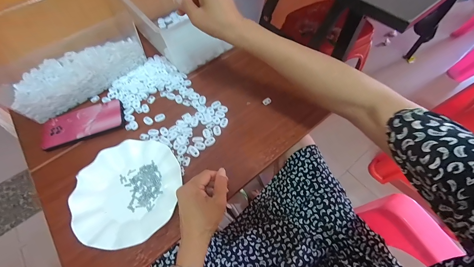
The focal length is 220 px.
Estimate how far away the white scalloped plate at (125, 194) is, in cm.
38.9
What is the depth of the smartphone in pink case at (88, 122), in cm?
46.9
